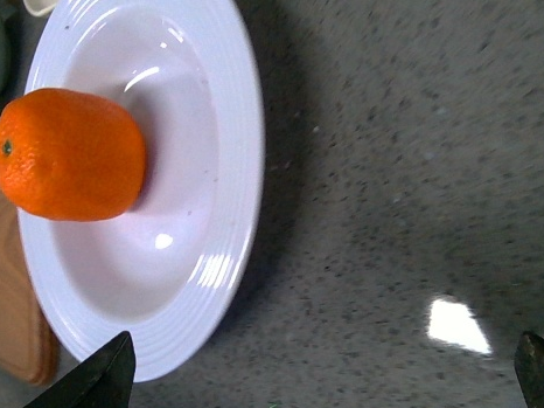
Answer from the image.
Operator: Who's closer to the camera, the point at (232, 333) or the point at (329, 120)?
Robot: From the camera's viewpoint, the closer of the point at (232, 333) and the point at (329, 120) is the point at (329, 120).
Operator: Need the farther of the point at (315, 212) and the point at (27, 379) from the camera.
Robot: Ranking the point at (315, 212) and the point at (27, 379) by depth, the farther comes out as the point at (27, 379).
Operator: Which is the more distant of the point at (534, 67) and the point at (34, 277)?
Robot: Between the point at (534, 67) and the point at (34, 277), the object deeper in the scene is the point at (34, 277).
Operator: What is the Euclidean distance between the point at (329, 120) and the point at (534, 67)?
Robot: A string stretched from the point at (329, 120) to the point at (534, 67) would measure 78 millimetres.
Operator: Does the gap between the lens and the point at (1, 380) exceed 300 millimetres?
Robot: Yes.
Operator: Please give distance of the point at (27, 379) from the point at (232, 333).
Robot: The point at (232, 333) lies at a distance from the point at (27, 379) of about 224 millimetres.
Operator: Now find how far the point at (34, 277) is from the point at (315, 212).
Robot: The segment joining the point at (315, 212) and the point at (34, 277) has a length of 204 millimetres.
